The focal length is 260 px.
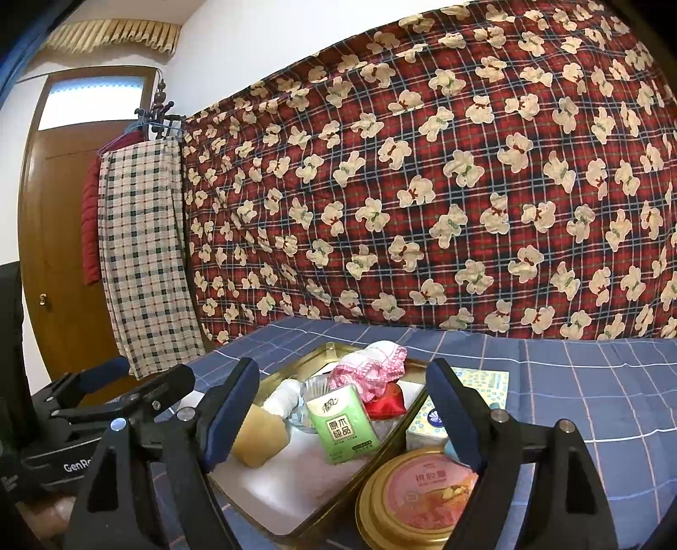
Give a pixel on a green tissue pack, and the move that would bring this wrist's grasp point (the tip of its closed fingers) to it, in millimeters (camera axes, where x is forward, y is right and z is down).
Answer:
[342,423], offset (83, 0, 82)

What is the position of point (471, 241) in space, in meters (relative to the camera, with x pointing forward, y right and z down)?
(0.436, 0.243, -0.092)

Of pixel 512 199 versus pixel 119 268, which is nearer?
pixel 512 199

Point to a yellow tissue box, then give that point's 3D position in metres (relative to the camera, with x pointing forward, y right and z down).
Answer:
(427, 423), at (0.220, 0.084, 0.128)

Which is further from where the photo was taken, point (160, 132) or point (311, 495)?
point (160, 132)

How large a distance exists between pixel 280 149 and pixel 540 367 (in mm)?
754

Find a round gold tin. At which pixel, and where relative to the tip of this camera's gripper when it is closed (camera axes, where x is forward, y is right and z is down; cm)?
(415, 495), offset (1.3, 5.3, 11.4)

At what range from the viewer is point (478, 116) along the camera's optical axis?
0.350 meters

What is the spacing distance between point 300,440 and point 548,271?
499 mm

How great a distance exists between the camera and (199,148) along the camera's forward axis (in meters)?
0.771

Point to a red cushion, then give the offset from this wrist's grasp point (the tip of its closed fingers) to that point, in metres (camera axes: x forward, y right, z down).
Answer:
(383, 401), offset (0.127, 0.043, 0.080)

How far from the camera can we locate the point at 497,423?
68mm

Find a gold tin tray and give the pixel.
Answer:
(305, 363)

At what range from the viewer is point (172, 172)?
2.657 feet

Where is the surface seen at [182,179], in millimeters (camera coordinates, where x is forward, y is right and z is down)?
(856, -657, -464)

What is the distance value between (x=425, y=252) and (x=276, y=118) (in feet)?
1.729

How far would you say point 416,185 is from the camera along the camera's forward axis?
45.2cm

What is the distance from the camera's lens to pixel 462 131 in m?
0.374

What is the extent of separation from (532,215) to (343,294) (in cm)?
45.3

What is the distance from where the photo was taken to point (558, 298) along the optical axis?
380 millimetres

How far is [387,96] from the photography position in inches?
17.17

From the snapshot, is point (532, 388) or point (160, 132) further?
point (160, 132)
